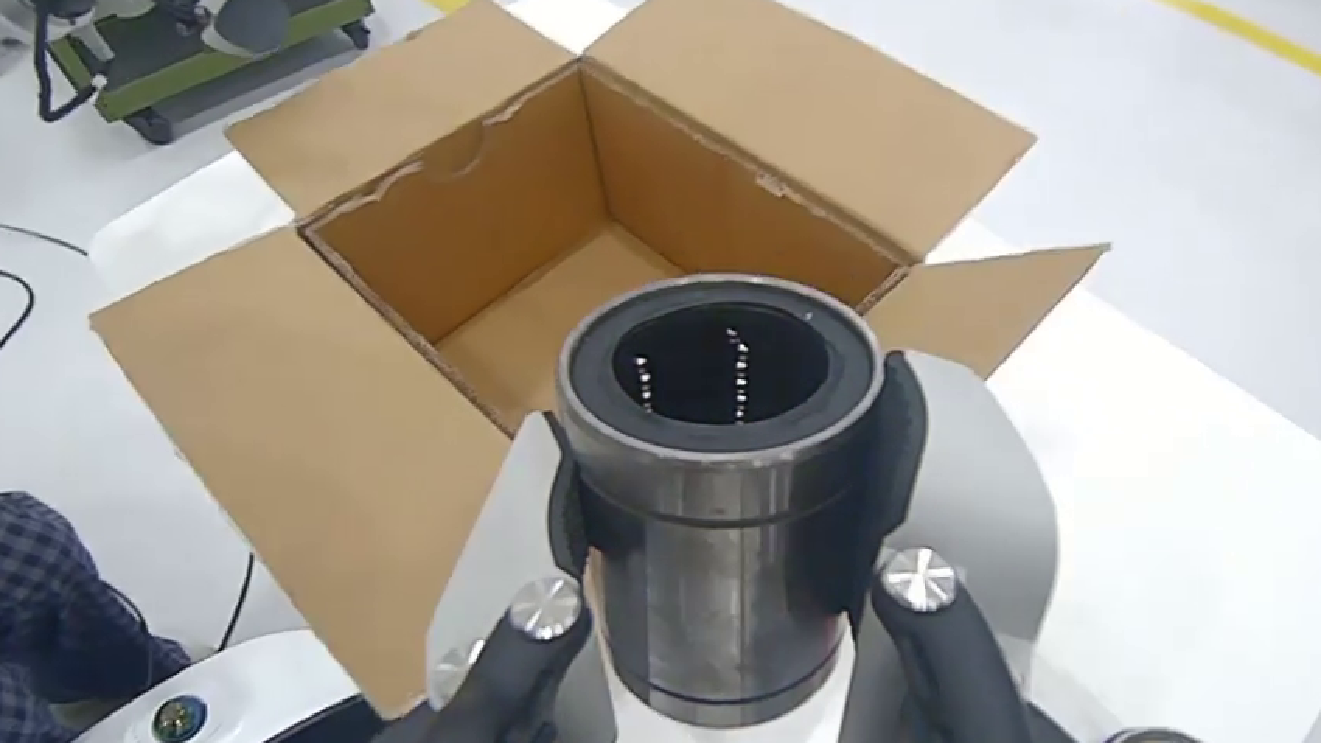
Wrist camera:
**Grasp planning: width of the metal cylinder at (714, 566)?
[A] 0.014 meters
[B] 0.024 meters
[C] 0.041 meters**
[C]

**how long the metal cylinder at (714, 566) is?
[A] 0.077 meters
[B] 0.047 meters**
[A]

